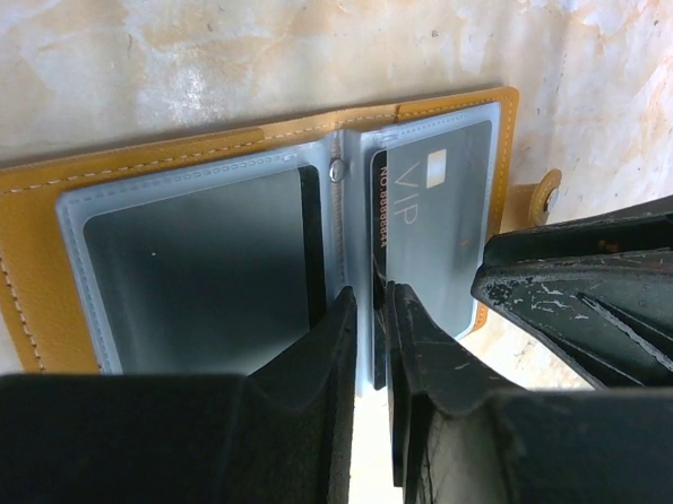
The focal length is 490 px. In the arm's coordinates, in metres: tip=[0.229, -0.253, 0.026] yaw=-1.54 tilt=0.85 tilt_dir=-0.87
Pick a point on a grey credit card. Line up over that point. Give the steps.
Grey credit card: at (428, 173)
Spot straight below the gripper: (367, 290)
Error right in the image ≈ 0.025 m
Error up in the image ≈ 0.032 m
Image right, in the arm's axes = (cos(yaw), sin(yaw)) = (cos(-1.54), sin(-1.54)) = (0.031, -1.000)
Image up, in the arm's axes = (-sin(yaw), cos(yaw)) = (1.000, 0.031)
Move = error right × image right + error up × image up = 0.025 × (0.031, -1.000) + 0.032 × (1.000, 0.031) = (0.033, -0.024) m
New position = tip + move = (0.229, -0.253) + (0.033, -0.024) = (0.262, -0.277) m
Distance to move = √(0.033² + (-0.024)²) = 0.041 m
Lined up already (within 0.02 m)? 0.041 ≥ 0.02, so no
